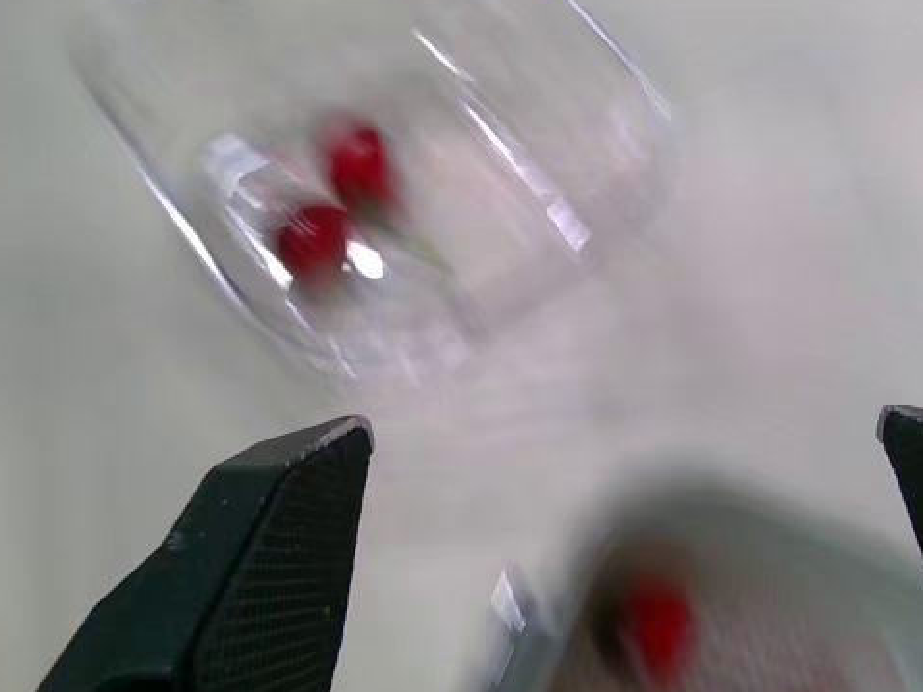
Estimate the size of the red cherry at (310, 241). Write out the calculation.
Physical span ≈ 2.4 cm
Edge pixels: (276, 241), (345, 241)
Span in pixels = 345 - 276 = 69 px
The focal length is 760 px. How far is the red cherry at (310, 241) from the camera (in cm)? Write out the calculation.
Distance from the camera = focal length × physical span / span in pixels = 760 × 2.4 / 69 = 26.4 cm
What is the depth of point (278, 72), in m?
0.296
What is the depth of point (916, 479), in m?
0.095
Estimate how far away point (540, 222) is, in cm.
30.1
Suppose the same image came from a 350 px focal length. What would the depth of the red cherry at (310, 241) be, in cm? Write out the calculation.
Distance from the camera = focal length × physical span / span in pixels = 350 × 2.4 / 69 = 12.2 cm
